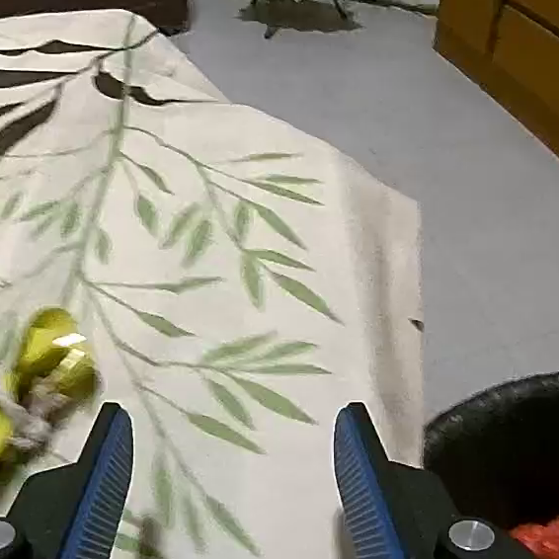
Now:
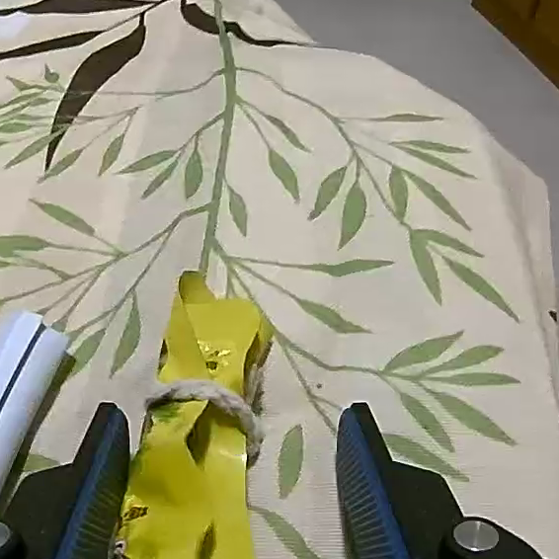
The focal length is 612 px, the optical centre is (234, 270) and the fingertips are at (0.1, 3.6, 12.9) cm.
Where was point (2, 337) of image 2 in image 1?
out of view
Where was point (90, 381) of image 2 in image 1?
out of view
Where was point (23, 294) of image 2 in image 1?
out of view
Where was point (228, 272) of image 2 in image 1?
[86, 294]
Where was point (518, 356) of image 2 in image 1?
[333, 351]
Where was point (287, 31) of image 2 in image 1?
[192, 90]
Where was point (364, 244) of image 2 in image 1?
[203, 265]
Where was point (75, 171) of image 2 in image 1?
out of view
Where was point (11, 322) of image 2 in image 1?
out of view
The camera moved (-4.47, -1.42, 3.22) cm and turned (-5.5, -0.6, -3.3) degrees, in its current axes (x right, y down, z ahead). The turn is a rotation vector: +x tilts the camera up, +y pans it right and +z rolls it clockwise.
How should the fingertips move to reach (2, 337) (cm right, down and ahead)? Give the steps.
In image 1: out of view, so can't triangulate
Depth ≈ 13.9 cm
Right of the camera ≈ -5.6 cm
Down from the camera ≈ 1.6 cm
Offset = (right, down, depth) − fingertips = (-5.6, 1.6, 13.9) − (0.1, 3.6, 12.9) = (-5.7, -2.0, 1.0) cm
Between the fingers? no
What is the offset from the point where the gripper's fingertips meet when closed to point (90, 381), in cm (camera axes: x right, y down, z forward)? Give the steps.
In image 1: out of view, so can't triangulate
Depth ≈ 14.2 cm
Right of the camera ≈ -3.5 cm
Down from the camera ≈ 2.7 cm
Offset = (right, down, depth) − fingertips = (-3.5, 2.7, 14.2) − (0.1, 3.6, 12.9) = (-3.6, -0.9, 1.3) cm
Between the fingers? maybe
